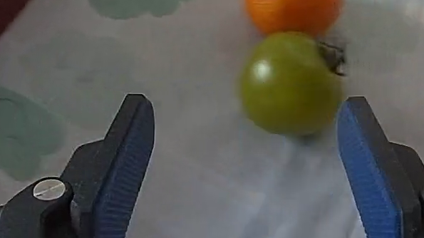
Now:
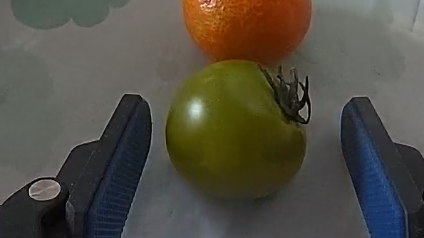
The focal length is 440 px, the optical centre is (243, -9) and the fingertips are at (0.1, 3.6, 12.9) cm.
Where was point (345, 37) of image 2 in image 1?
[368, 21]
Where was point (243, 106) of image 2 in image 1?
[300, 63]
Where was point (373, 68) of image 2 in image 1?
[391, 43]
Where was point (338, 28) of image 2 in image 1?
[362, 14]
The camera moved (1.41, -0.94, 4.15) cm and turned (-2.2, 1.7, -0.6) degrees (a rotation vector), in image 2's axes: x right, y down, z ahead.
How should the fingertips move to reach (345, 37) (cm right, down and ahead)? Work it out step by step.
In image 1: (368, 21)
Lens distortion: small
Without the rotation = (368, 21) rotated by (2.2, -1.7, 0.6) degrees = (354, 5)
Shift in y = 5 − 37 = -32 px
Pixels from centre = 5 − (-9) = 14 px
Depth = (focal length × move down − pixels from centre × move ahead) / shift = (440 × (-0.94) − 14 × 4.15) / (-32) = (-413.6 − 58.1) / (-32) = -471.7 / (-32) = 14.7 cm
Right of the camera = (x − centre x) × depth / focal length = (345 − 243) × 14.7 / 440 = 3.4 cm
Down from the camera = (y − centre y) × depth / focal length = (37 − (-9)) × 14.7 / 440 = 1.5 cm
From the fingertips = (right, down, depth) − fingertips = (3.4, 1.5, 14.7) − (0.1, 3.6, 12.9) = (3.3, -2.1, 1.8) cm
Is that point where the fingertips would close? no
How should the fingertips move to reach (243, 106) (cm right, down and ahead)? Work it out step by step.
In image 1: (300, 63)
Lens distortion: small
Without the rotation = (300, 63) rotated by (2.2, -1.7, 0.6) degrees = (286, 46)
Shift in y = 46 − 106 = -60 px
Pixels from centre = 46 − (-9) = 55 px
Depth = (focal length × move down − pixels from centre × move ahead) / shift = (440 × (-0.94) − 55 × 4.15) / (-60) = (-413.6 − 228.25) / (-60) = -641.85 / (-60) = 10.7 cm
Right of the camera = (x − centre x) × depth / focal length = (243 − 243) × 10.7 / 440 = 0.0 cm
Down from the camera = (y − centre y) × depth / focal length = (106 − (-9)) × 10.7 / 440 = 2.8 cm
From the fingertips = (right, down, depth) − fingertips = (0.0, 2.8, 10.7) − (0.1, 3.6, 12.9) = (-0.1, -0.8, -2.2) cm
Is that point where the fingertips would close? maybe
